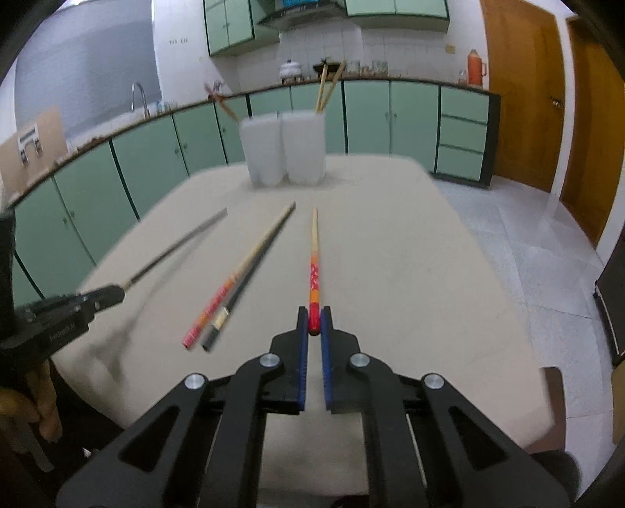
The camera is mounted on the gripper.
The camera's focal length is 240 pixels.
Prompt: The spot at pixel (250,150): more than 20 centimetres from the lens or not? Yes or no?
Response: yes

Prompt: distance from camera to the spot at pixel (123,215)?
Response: 116.2 centimetres or so.

Prompt: Measured from the camera, is the spot at pixel (431,170) farther than the spot at pixel (475,219)? Yes or no?
Response: yes

Prompt: Please tell me the depth of the spot at pixel (313,109) as seen from the camera.
Response: It's roughly 172.0 centimetres from the lens.

Prompt: Report the point-to-point distance between the spot at pixel (313,109) and the spot at pixel (485,211).
Response: roughly 151.9 centimetres

